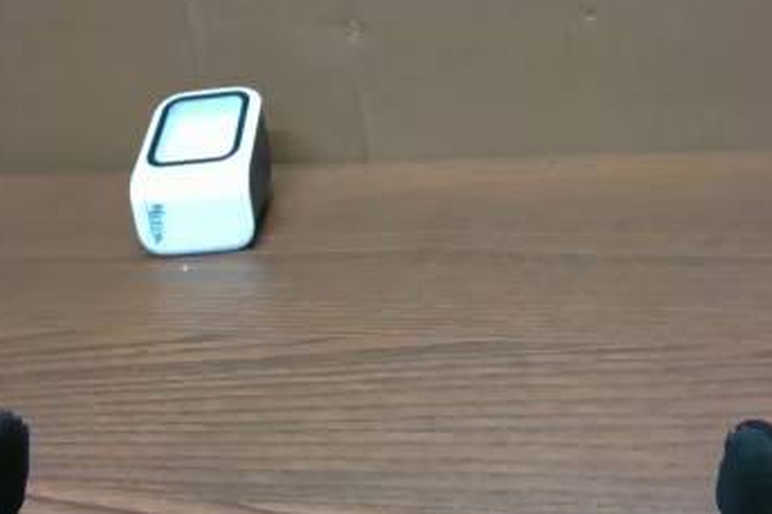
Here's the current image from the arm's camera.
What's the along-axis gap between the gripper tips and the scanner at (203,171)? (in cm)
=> 40.1
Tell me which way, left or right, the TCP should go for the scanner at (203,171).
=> left
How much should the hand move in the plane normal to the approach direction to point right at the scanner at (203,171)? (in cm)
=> 12.5 to the left, 13.2 down
